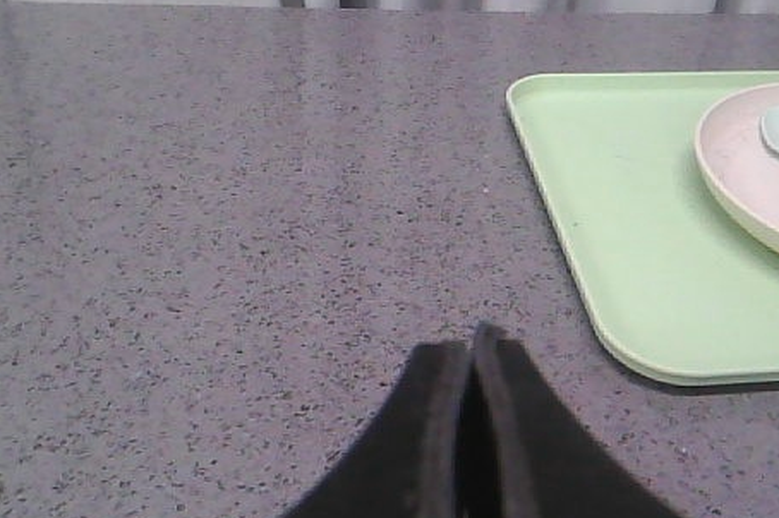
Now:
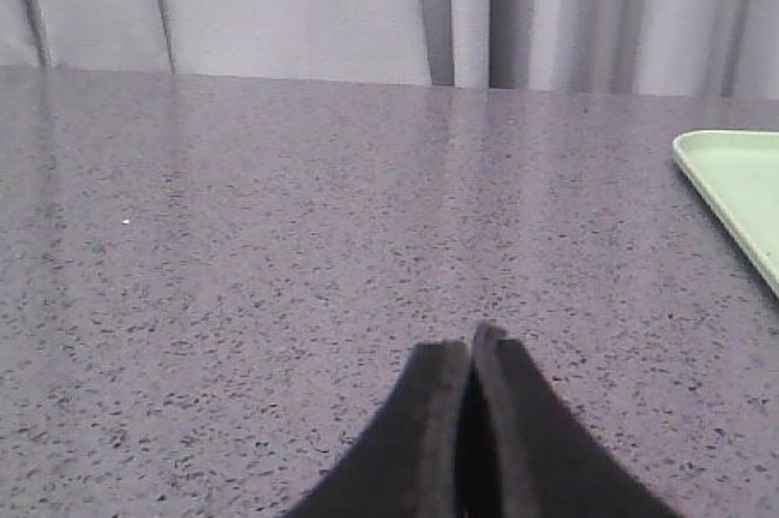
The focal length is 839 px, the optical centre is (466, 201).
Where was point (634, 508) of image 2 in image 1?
on the gripper
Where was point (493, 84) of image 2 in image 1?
[343, 2]
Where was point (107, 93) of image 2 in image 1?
out of view
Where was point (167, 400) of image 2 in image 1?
[37, 443]
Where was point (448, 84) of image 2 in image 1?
[298, 5]
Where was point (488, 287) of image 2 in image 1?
[328, 282]
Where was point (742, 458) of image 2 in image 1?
hidden
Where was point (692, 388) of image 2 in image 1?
hidden
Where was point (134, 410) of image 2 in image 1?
[8, 458]
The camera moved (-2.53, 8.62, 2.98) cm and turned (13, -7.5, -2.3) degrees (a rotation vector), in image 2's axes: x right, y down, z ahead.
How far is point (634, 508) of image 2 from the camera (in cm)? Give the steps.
Match in image 1: it moves with the camera, so can't triangulate
Estimated depth ≈ 7.5 cm
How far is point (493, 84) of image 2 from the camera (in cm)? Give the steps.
Match in image 1: (343, 2)
Lens distortion: small
With the camera's turn undone = (343, 2) rotated by (-13, 7.5, 2.3) degrees = (460, 195)
Parallax in y = 195 − 84 = 111 px
Pixels from centre = 195 − 201 = -6 px
Depth = (focal length × move down − pixels from centre × move ahead) ÷ parallax = (839 × 8.62 − (-6) × 2.98) ÷ 111 = (7232.18 − (-17.88)) ÷ 111 = 7250.06 ÷ 111 = 65.3 cm
